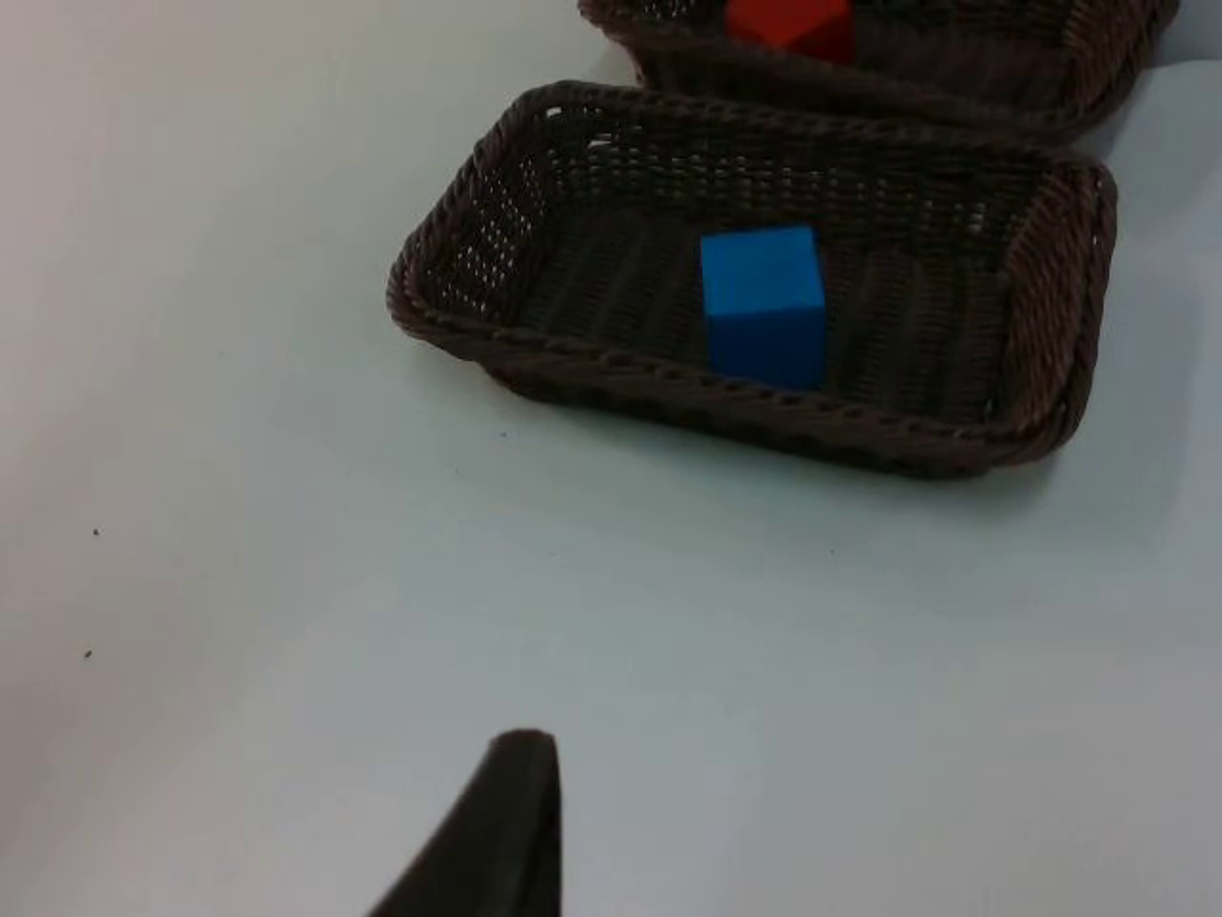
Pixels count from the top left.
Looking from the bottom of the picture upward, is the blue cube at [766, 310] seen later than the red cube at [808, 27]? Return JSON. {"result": "no"}
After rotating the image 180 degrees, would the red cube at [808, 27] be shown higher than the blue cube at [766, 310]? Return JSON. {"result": "no"}
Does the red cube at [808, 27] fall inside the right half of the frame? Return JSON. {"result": "yes"}
